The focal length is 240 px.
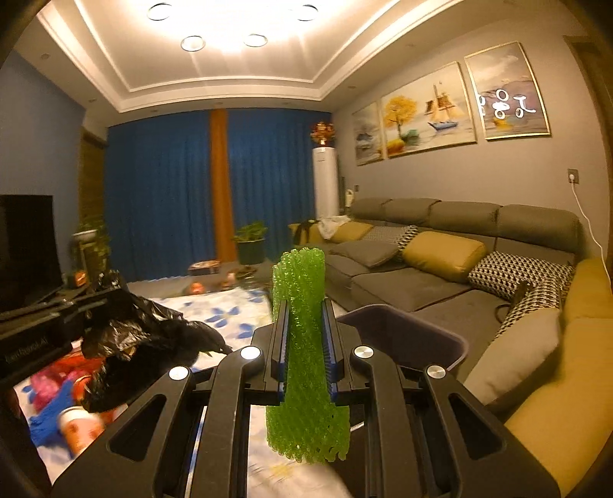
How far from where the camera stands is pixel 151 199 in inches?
108.05

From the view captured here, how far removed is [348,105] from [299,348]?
3.641 meters

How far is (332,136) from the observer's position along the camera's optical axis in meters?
3.255

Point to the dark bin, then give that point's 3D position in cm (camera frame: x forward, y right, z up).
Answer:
(414, 330), at (30.9, 16.1, -11.7)

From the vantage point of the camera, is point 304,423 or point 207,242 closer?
point 304,423

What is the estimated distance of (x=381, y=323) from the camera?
387 millimetres

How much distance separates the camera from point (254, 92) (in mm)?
2645

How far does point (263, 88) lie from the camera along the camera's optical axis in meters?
2.667

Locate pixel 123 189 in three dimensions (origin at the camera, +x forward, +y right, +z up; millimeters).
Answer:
(2558, -2573, 866)

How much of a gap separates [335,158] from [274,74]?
4.976 feet

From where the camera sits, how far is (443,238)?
4.828 feet

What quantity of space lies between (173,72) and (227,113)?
110.5cm

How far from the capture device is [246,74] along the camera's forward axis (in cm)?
238.4

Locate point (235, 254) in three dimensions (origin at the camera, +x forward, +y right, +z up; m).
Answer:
(3.237, -0.967, -0.047)

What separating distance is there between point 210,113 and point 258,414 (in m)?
3.646

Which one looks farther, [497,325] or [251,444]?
[497,325]

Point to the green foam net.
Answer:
(303, 345)

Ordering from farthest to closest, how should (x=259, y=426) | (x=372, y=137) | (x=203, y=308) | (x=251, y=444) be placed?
(x=372, y=137) → (x=203, y=308) → (x=259, y=426) → (x=251, y=444)

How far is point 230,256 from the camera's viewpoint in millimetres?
3218
